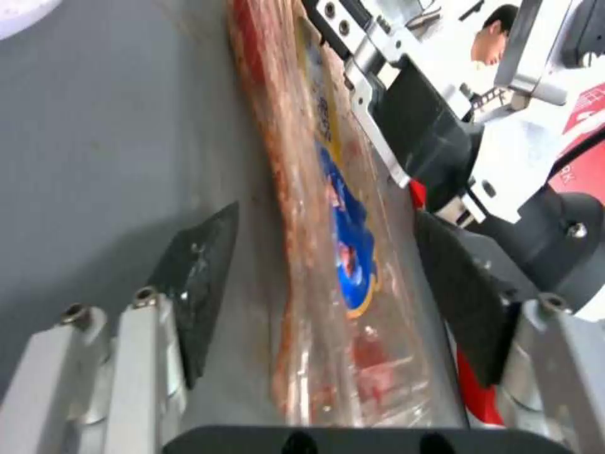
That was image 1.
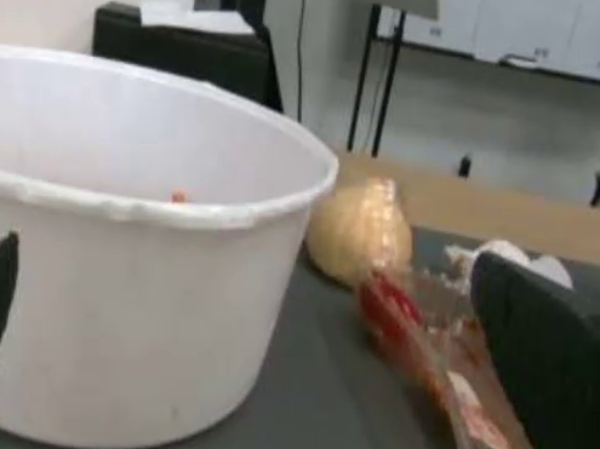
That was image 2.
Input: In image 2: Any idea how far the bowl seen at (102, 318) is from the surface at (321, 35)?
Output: The direct distance between the bowl seen at (102, 318) and the surface at (321, 35) works out to 2864 mm.
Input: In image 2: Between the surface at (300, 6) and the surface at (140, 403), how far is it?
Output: In the real scene, the surface at (140, 403) and the surface at (300, 6) are separated by 2800 mm, point to point.
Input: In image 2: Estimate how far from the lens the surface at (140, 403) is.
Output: From where the picture was taken, the surface at (140, 403) is about 222 mm away.
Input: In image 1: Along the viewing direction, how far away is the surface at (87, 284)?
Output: Along the camera's viewing axis, the surface at (87, 284) is 82 mm out.
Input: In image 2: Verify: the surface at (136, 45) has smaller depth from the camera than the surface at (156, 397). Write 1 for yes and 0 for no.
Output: 0
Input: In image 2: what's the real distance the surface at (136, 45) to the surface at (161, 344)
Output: Measured in 3D, the distance from the surface at (136, 45) to the surface at (161, 344) is 475 mm.
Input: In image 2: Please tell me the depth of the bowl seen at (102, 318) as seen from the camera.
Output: By my estimate, the bowl seen at (102, 318) is 200 mm from the camera.
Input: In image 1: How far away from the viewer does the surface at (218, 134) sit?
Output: The estimated depth of the surface at (218, 134) from the camera is 141 mm.
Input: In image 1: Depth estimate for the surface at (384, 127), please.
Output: The camera's distance to the surface at (384, 127) comes out to 137 mm.
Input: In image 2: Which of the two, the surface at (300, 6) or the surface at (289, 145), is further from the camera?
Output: Looking at the surface at (300, 6) and the surface at (289, 145), the one further back is the surface at (300, 6).
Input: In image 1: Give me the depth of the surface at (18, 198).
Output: The distance between the lens and the surface at (18, 198) is 76 mm.
